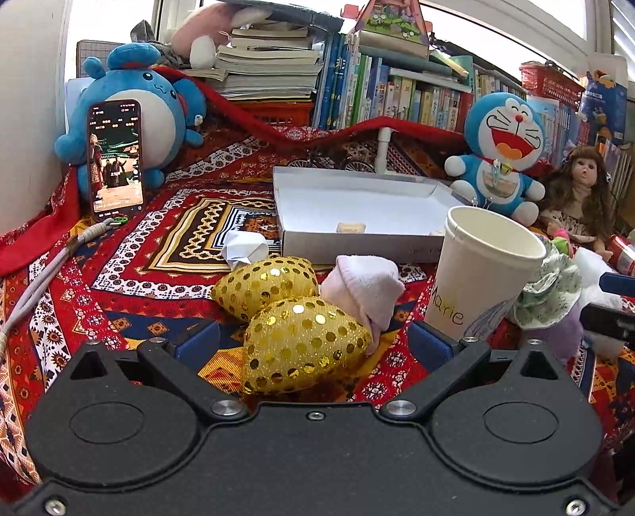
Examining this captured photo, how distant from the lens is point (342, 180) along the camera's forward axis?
47.4cm

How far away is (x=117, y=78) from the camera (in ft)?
1.01

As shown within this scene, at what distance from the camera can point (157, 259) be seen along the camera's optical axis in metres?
0.26

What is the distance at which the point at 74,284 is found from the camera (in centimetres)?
20.4

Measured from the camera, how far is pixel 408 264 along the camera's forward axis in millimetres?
301

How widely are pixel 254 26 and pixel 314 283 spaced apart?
544mm

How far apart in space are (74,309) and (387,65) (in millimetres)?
656

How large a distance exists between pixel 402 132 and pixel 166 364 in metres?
0.57

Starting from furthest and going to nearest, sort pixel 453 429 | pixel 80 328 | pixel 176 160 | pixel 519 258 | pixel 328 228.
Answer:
pixel 176 160 > pixel 328 228 > pixel 80 328 > pixel 519 258 > pixel 453 429

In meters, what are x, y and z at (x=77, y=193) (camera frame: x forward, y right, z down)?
(0.308, -0.330, -0.079)

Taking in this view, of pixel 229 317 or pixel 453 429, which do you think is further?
pixel 229 317

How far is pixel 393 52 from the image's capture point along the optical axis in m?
0.51

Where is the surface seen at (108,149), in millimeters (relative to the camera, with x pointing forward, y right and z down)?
(301, -271, -131)

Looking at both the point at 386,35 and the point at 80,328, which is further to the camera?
the point at 386,35

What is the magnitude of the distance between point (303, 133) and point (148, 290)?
15.65 inches

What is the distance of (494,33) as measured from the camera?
597 millimetres

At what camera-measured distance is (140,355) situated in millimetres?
80

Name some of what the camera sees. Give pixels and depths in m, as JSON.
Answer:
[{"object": "crumpled white paper", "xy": [244, 246], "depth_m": 0.239}, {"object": "phone", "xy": [115, 157], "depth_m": 0.310}, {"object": "shallow white tray", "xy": [349, 244], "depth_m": 0.272}, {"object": "rolled pink-white sock", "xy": [367, 288], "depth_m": 0.187}, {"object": "paper cup", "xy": [476, 274], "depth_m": 0.159}, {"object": "gold sequin cushion", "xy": [304, 343], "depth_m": 0.155}]
